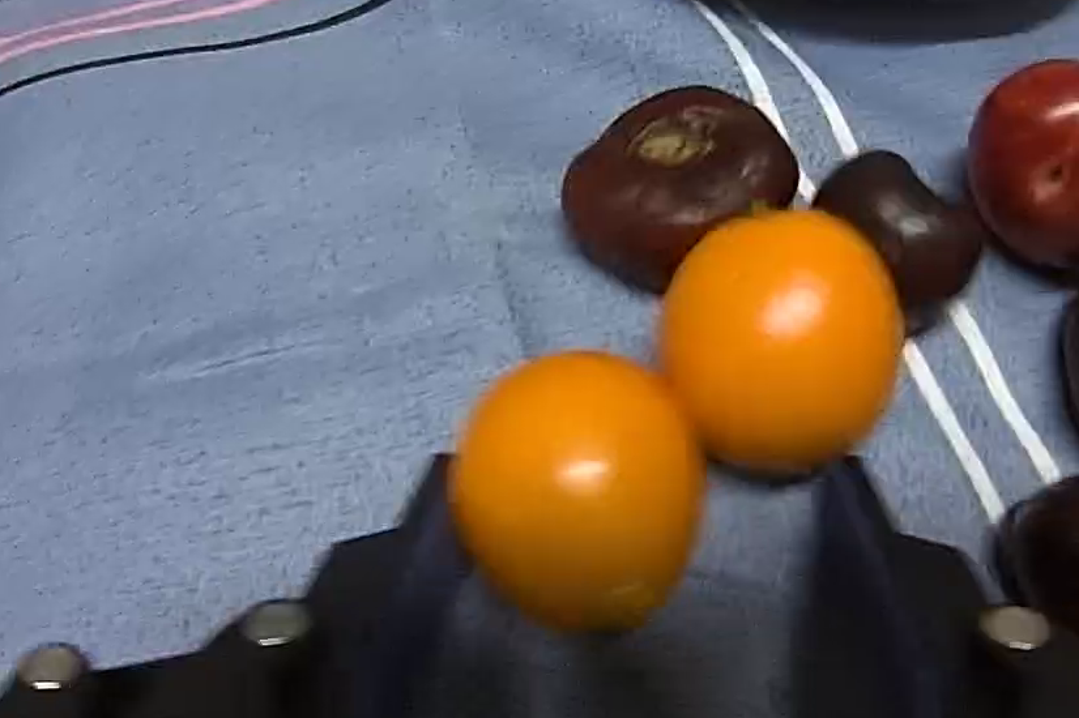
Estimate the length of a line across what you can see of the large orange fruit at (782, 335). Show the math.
True size ~ 3.8 cm
Edges: (726, 223), (841, 453)
Apparent size = sqrt((841 - 726)**2 + (453 - 223)**2) = 257 px
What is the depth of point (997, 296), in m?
0.147
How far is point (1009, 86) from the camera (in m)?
0.140
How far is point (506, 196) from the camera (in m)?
0.157
